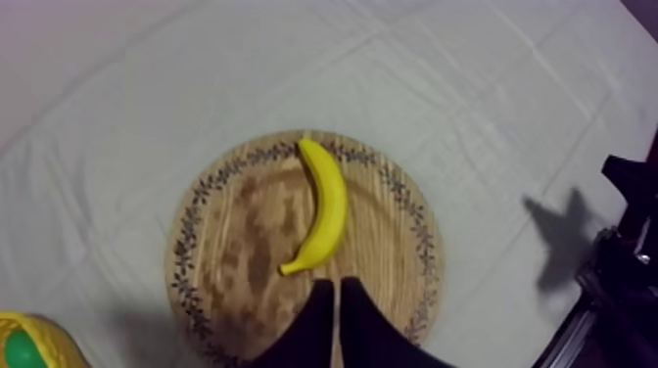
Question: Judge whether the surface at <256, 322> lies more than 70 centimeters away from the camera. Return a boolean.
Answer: false

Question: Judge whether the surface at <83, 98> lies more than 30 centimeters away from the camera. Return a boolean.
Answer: true

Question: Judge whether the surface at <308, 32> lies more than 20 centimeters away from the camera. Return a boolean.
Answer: true

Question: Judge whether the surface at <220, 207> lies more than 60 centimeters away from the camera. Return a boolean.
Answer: false

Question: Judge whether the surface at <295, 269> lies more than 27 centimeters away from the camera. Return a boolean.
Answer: true

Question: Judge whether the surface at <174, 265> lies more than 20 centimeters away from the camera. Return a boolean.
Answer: true

